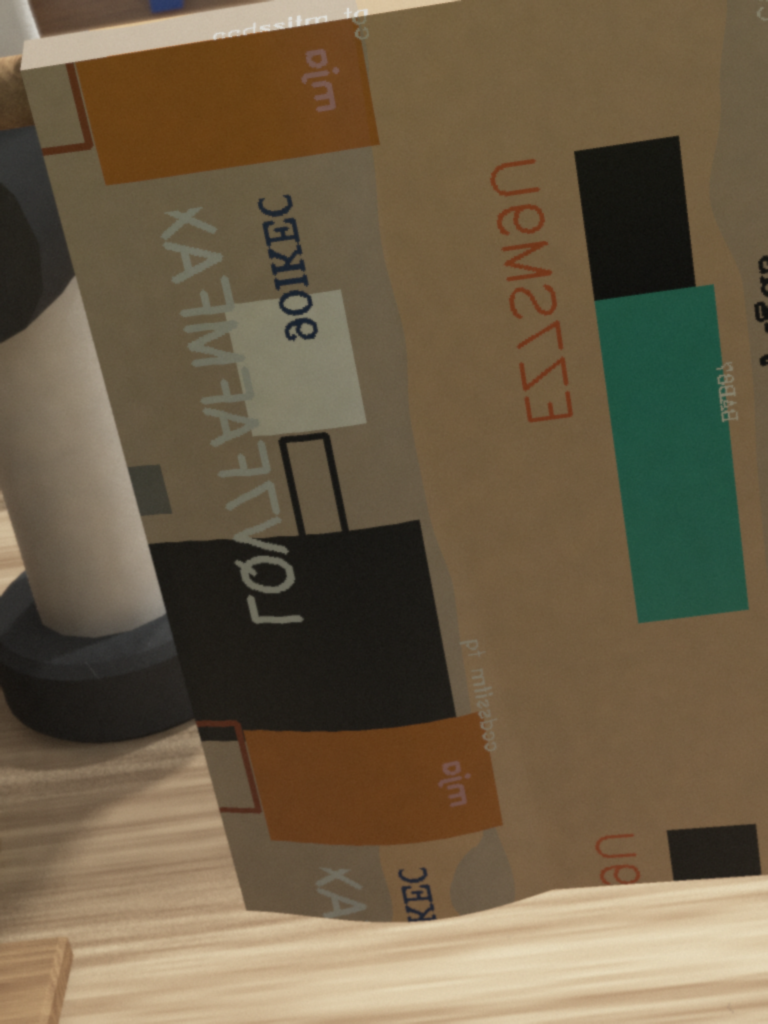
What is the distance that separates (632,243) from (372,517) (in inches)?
3.35

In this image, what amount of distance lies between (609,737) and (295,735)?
7.4 centimetres

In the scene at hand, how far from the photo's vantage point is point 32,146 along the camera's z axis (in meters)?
0.683

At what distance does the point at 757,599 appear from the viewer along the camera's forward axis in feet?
1.605

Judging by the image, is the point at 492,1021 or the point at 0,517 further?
the point at 0,517

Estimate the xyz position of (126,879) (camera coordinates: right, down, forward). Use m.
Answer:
(-0.085, 0.121, 0.712)

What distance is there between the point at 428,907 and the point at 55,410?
0.266 m

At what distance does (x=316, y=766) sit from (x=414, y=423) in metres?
0.095

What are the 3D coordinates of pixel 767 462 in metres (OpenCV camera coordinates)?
(0.084, -0.011, 0.473)

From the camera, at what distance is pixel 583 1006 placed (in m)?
0.627

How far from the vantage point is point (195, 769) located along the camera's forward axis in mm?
757

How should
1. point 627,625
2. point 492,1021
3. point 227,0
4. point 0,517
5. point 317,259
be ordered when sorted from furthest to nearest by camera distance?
point 227,0 → point 0,517 → point 492,1021 → point 627,625 → point 317,259

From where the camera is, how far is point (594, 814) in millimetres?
523

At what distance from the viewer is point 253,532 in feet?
1.601

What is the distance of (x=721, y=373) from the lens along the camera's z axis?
46.3 cm

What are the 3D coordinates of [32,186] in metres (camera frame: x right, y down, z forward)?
(-0.109, -0.101, 0.675)

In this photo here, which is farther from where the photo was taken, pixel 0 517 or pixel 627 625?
pixel 0 517

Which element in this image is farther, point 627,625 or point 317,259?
point 627,625

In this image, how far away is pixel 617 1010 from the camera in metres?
0.623

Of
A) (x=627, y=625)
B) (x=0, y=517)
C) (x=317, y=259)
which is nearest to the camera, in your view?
(x=317, y=259)

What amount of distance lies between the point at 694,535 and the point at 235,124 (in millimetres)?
136

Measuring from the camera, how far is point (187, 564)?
49.6 cm

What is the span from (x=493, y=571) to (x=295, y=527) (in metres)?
0.046
